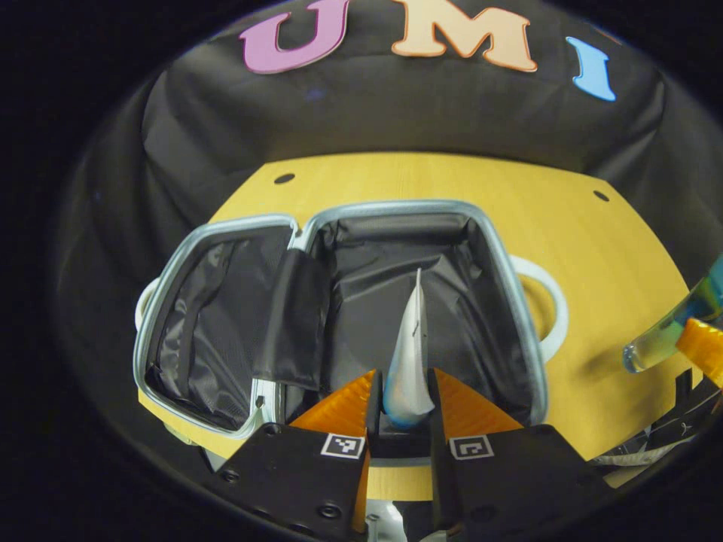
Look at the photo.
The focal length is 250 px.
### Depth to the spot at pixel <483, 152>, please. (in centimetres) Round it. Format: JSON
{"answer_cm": 50}

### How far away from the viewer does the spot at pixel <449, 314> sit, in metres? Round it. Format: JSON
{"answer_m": 0.26}

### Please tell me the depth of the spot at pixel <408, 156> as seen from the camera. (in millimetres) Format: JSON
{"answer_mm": 544}

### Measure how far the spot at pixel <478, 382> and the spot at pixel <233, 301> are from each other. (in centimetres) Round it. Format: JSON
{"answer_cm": 31}

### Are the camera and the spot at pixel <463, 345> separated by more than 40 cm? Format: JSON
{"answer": false}

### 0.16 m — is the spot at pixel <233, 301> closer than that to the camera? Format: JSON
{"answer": false}

